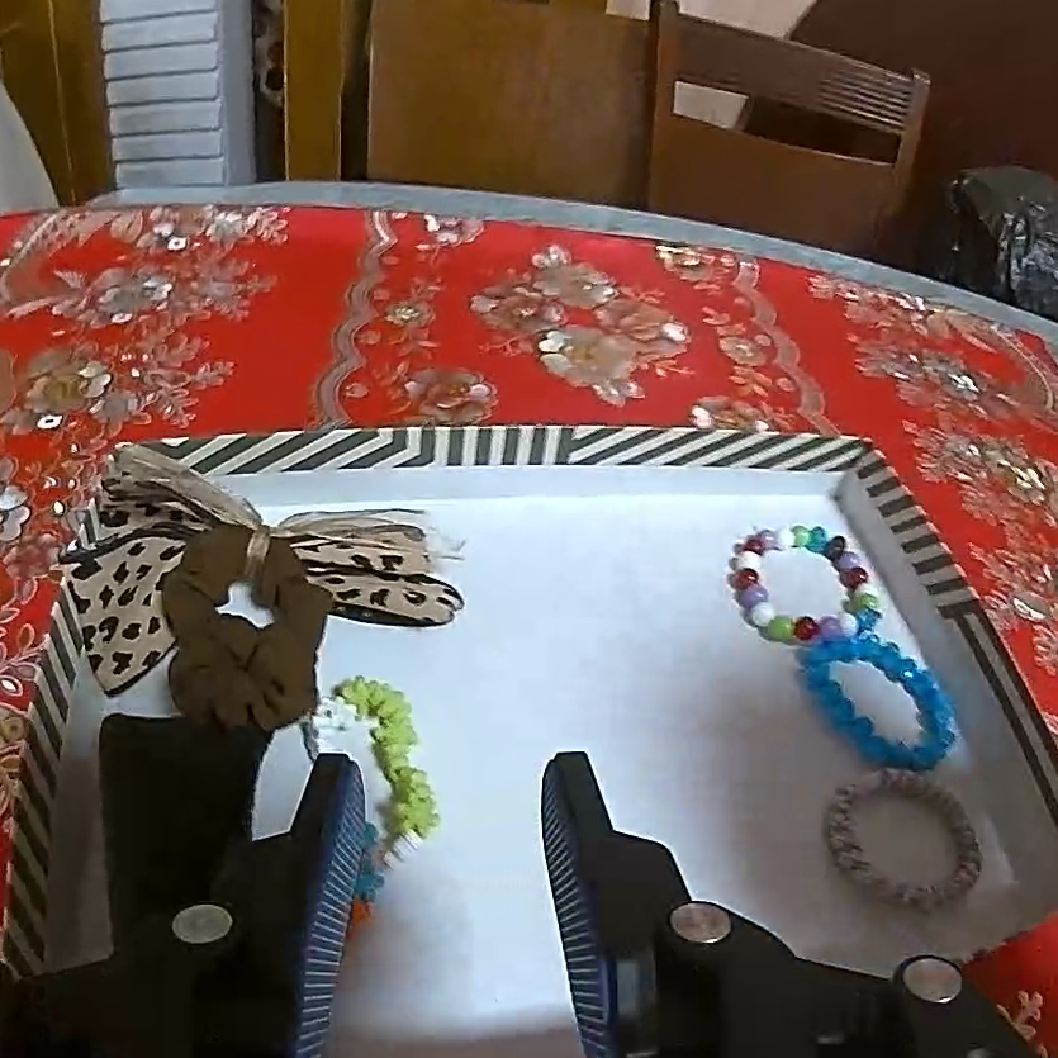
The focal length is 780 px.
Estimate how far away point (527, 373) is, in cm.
39.4
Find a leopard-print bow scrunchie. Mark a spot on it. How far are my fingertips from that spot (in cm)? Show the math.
Where the fingertips would meet: at (455, 780), depth ≈ 13.1 cm
Leopard-print bow scrunchie: at (233, 672), depth ≈ 21.4 cm
Forward = object depth - fingertip depth = 21.4 - 13.1 = 8.3 cm
Right of the fingertips ≈ -6.3 cm
Down from the fingertips ≈ -0.8 cm
Total distance = √(forward² + right² + down²) = √(8.3² + (-6.3)² + (-0.8)²) = 10.5 cm
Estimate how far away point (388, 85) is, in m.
0.866
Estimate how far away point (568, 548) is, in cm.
30.5
